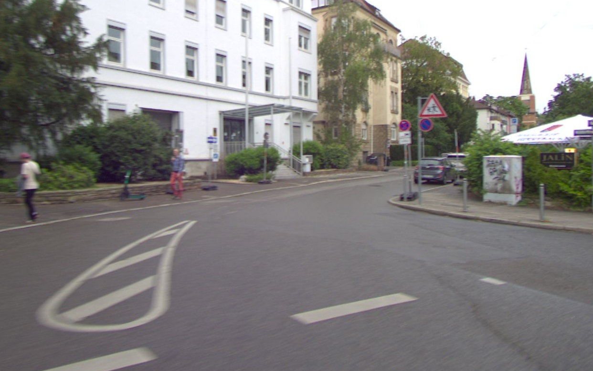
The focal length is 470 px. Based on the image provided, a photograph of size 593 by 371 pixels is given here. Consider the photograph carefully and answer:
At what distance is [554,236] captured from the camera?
34.3ft

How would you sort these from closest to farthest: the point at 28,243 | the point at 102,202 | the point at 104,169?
the point at 28,243
the point at 102,202
the point at 104,169

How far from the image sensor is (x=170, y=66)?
2864cm

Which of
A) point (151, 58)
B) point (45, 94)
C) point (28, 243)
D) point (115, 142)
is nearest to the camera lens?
point (28, 243)

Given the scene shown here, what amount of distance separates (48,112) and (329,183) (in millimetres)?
14512

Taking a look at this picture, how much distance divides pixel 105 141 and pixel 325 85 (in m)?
37.6

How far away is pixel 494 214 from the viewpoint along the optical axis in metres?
13.1

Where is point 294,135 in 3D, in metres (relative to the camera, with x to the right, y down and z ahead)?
(-0.20, -4.29, 41.93)

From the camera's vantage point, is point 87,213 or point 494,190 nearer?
point 87,213

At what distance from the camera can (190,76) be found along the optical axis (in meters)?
30.3

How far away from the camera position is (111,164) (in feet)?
65.5

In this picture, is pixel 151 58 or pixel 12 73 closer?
pixel 12 73

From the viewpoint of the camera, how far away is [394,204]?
16.1 meters

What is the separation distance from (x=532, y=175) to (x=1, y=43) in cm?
1853

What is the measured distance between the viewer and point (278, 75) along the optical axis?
3956 centimetres

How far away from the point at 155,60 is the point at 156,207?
56.8 feet

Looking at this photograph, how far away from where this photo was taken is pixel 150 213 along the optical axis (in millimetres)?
12396

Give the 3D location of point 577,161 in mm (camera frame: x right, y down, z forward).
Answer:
(8915, -783, 16601)

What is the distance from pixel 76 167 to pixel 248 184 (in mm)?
9757

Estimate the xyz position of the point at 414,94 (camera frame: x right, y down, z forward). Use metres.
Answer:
(16.26, -12.24, 68.55)

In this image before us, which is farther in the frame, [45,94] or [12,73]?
[45,94]

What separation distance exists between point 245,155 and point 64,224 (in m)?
18.0

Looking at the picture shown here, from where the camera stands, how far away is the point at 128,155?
19.3m
